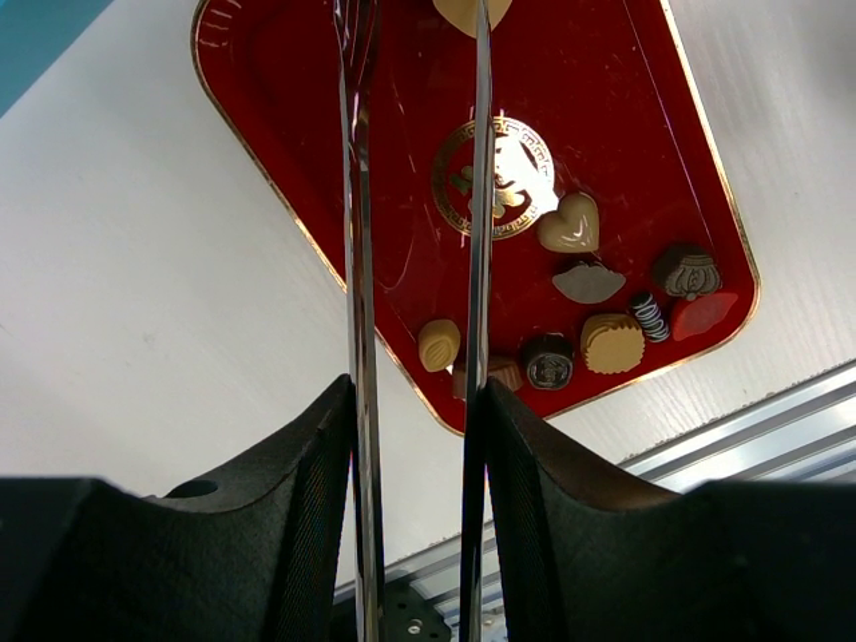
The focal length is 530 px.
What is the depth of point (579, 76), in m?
0.216
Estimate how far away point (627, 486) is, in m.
0.073
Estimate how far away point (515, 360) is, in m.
0.275
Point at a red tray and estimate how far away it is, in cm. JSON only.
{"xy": [593, 72], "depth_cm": 21.5}
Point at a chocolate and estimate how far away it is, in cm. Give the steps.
Pixel: (549, 355)
Endpoints: (547, 335), (547, 389)
Size in the image = 389 − 335 = 54 px
True size ≈ 2.8 cm
Depth = focal length × true size / size in the image = 530 × 2.8 / 54 = 27.5 cm
